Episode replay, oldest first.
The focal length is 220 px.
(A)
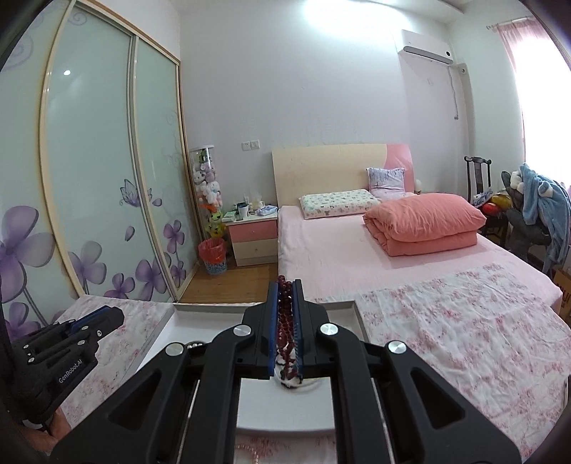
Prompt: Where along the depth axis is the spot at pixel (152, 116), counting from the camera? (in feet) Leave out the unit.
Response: 4.6

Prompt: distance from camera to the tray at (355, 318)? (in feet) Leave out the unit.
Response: 1.0

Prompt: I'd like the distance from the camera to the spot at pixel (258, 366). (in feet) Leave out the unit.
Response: 0.2

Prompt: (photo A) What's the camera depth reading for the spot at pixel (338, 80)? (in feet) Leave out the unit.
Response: 6.0

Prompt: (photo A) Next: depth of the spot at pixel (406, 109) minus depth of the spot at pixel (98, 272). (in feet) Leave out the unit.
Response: 3.5

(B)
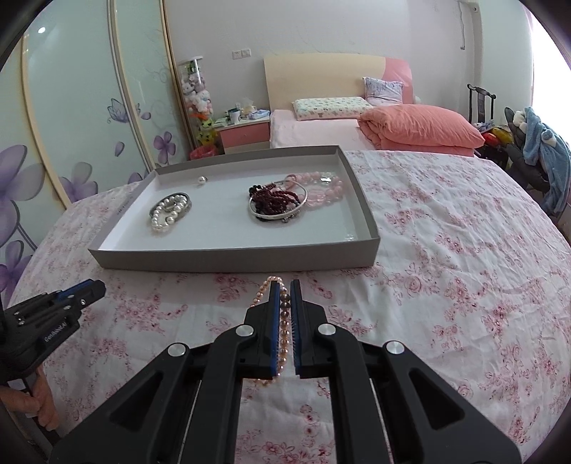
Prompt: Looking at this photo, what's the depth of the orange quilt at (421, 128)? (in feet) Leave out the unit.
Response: 2.9

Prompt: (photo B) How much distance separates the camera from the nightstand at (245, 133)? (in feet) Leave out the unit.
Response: 5.8

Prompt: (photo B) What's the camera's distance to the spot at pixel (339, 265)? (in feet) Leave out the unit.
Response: 0.6

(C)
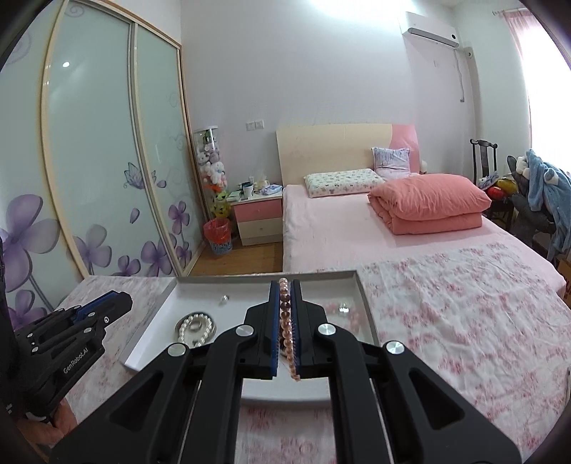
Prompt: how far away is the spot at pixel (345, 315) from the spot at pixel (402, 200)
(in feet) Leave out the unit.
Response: 3.0

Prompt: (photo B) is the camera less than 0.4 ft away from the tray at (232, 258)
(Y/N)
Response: N

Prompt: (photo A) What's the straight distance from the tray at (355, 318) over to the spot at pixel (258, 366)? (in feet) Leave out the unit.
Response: 1.0

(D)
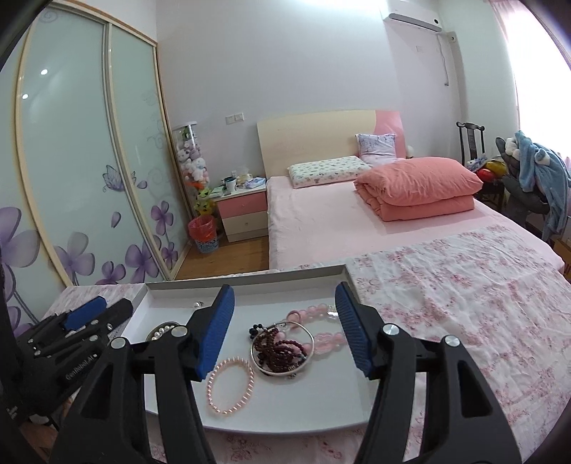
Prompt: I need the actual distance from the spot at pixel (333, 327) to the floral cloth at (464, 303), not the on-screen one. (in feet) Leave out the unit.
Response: 0.6

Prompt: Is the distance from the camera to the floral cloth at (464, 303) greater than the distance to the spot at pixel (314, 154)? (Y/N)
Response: N

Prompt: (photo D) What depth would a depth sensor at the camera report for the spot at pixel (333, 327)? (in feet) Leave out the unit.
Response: 0.8

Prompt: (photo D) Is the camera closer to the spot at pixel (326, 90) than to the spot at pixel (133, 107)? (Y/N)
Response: N

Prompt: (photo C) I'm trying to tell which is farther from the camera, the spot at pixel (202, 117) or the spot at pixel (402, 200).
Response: spot at pixel (202, 117)

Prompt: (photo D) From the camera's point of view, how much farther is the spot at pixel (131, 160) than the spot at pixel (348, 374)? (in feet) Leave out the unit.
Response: 3.5

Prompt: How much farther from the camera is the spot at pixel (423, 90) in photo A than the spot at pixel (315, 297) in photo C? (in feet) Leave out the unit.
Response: 4.9

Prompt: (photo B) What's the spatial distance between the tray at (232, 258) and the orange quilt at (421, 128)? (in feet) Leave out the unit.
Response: 3.8

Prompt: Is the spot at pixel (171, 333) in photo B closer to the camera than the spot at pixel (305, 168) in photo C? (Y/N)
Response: Y

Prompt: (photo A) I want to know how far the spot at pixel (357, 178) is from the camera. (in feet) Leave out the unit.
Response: 6.9

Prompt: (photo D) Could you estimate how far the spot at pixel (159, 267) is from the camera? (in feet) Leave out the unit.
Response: 4.9

